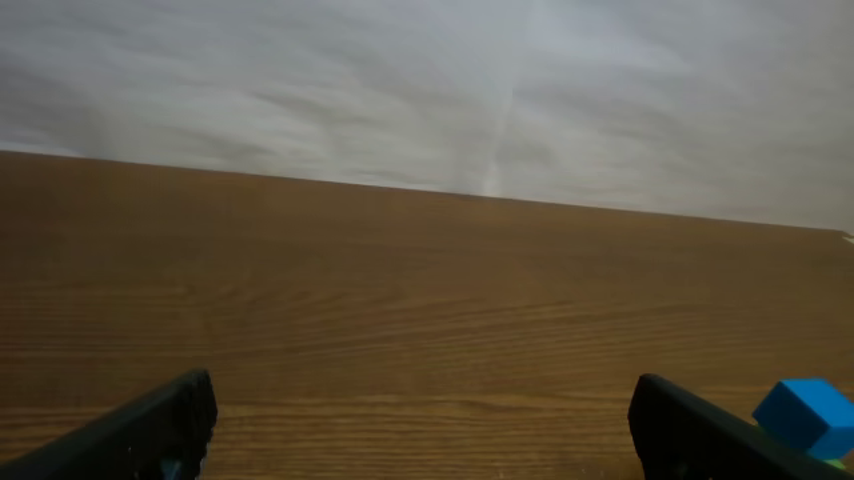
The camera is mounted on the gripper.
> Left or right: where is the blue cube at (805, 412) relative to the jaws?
right
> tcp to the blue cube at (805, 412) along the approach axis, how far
10 centimeters.
